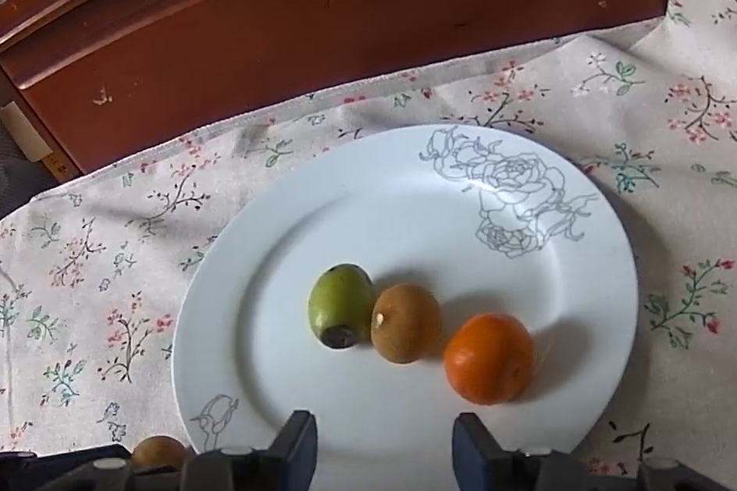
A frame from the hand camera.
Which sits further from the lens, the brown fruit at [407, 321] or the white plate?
the white plate
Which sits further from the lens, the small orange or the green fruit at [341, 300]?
the green fruit
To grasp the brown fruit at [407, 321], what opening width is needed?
27 mm
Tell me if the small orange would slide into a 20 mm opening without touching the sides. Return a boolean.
false
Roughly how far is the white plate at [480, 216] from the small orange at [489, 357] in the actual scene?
89 mm
